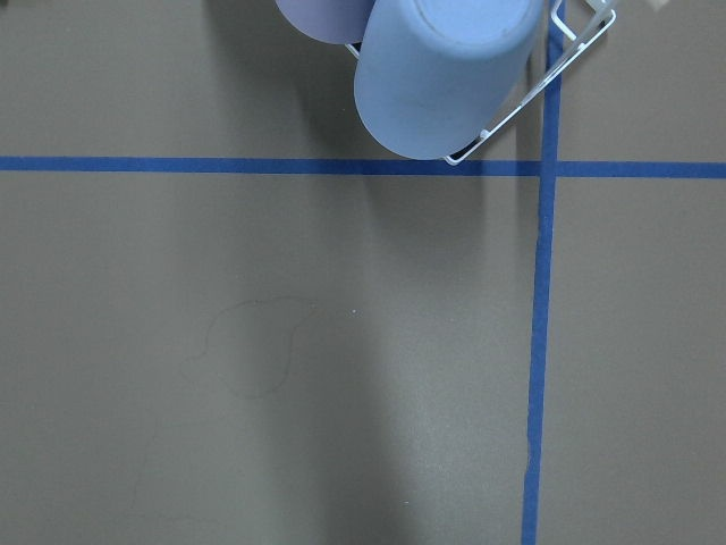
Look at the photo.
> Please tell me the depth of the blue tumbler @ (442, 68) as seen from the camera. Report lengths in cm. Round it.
Close to 18 centimeters.
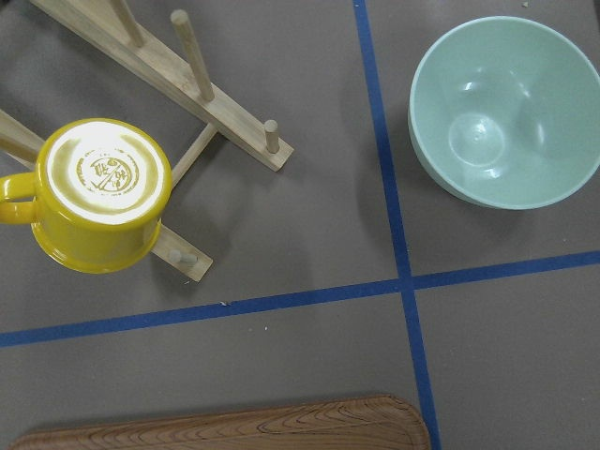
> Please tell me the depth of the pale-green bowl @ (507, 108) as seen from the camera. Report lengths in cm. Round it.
Close to 32 centimeters.
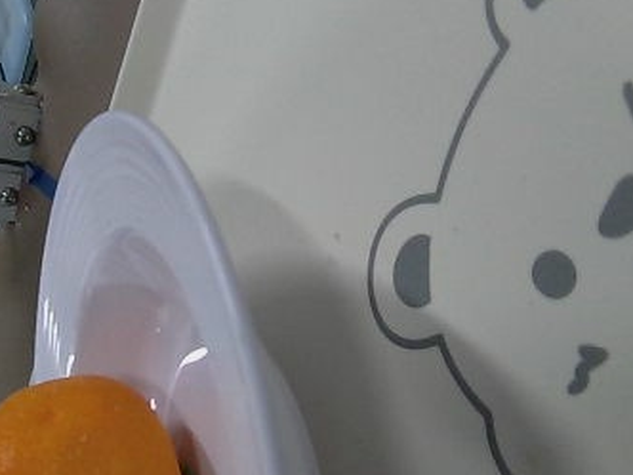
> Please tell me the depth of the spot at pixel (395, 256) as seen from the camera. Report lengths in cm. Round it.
Close to 21 centimeters.
